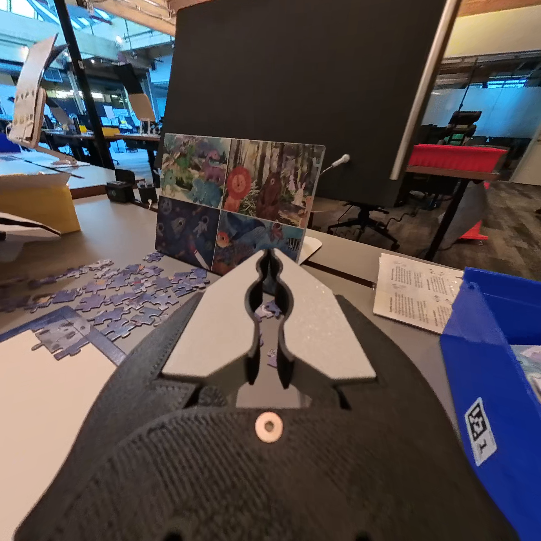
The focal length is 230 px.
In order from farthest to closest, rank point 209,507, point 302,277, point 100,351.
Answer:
point 100,351
point 302,277
point 209,507

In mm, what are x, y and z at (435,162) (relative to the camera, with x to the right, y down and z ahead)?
(938, -617, 1293)

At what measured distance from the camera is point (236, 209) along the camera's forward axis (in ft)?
1.215

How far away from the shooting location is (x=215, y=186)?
0.381 meters

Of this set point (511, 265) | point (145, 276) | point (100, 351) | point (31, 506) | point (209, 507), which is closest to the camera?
point (209, 507)

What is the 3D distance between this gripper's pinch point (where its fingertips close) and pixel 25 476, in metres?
0.246

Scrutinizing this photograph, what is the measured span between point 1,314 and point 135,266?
172 millimetres

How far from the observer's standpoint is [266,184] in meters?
0.341

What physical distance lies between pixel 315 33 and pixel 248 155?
0.185 m

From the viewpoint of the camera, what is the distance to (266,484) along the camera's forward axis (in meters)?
0.042

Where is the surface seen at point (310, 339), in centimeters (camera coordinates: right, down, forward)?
(1.3, 2.3, 7.5)

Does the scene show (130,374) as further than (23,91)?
No

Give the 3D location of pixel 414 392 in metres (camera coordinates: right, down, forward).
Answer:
(0.038, 0.032, 0.060)

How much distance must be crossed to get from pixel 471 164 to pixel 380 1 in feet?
4.391

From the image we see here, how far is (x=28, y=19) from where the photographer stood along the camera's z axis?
4279 mm

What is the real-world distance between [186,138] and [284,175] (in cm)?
20.3

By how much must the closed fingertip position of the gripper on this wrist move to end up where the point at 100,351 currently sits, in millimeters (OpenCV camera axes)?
(-196, 107, 109)

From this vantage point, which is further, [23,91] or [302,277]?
[23,91]

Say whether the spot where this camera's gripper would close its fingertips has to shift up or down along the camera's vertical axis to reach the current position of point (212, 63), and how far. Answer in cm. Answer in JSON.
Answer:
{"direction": "up", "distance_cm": 34.9}

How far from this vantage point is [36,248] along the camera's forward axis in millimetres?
457

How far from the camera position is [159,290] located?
0.362 meters

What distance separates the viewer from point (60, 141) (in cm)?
372.3

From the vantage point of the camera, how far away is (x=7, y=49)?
4254 mm

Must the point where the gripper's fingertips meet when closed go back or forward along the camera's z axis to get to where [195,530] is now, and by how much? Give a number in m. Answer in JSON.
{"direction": "back", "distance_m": 0.115}

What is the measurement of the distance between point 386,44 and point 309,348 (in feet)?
1.294

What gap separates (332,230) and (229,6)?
2.091 metres

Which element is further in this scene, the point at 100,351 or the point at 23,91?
the point at 23,91
